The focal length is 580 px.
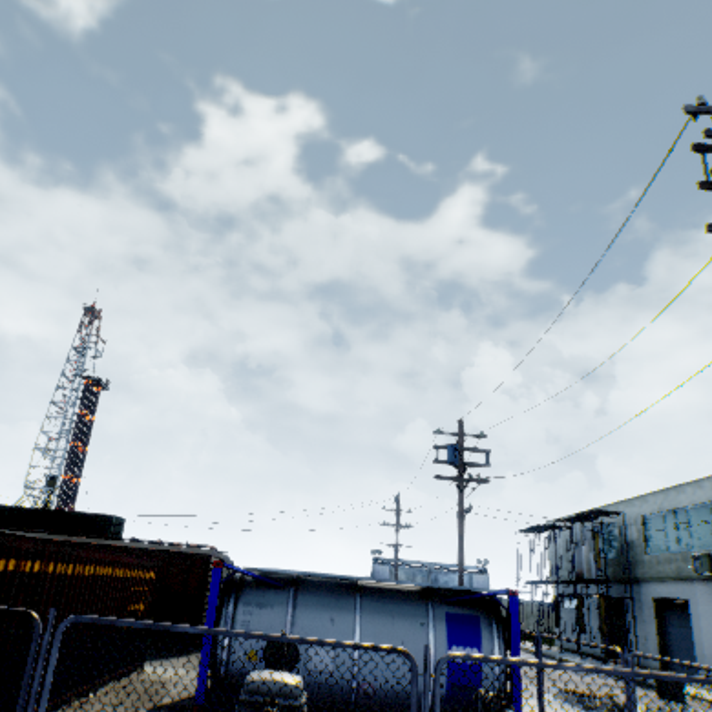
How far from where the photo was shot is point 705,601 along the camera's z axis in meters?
32.0

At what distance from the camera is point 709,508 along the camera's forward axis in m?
32.6

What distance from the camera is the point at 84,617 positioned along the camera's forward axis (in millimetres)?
5560

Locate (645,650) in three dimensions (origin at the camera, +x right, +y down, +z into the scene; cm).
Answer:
(1724, 1798, 3690)

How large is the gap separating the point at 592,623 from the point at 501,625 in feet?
118

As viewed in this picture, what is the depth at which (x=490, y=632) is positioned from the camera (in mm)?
13058

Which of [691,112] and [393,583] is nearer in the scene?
[691,112]

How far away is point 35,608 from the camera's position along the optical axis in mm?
9419

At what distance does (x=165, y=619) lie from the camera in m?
21.3

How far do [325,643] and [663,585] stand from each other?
36.6 metres

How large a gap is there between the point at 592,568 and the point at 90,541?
101 feet

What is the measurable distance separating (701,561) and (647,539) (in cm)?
684

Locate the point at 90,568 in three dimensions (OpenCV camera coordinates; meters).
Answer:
(-5.68, 4.50, 11.76)

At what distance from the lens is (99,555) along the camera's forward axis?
12168mm

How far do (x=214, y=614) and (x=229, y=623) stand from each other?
1.25ft

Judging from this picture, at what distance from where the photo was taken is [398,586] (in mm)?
13830

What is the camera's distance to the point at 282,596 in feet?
42.8

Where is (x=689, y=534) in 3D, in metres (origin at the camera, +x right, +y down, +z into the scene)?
(18.10, 9.91, 33.96)

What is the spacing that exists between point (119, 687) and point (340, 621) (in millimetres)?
5717
